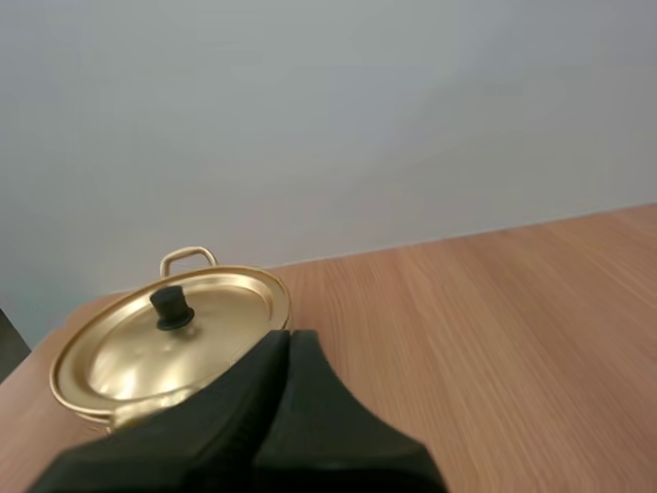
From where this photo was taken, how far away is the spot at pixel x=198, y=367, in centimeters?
I'd estimate 25.0 centimeters.
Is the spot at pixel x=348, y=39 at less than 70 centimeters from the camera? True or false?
true
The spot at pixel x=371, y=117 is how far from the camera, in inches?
Its depth is about 17.1 inches.
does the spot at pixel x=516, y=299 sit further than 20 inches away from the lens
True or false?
false
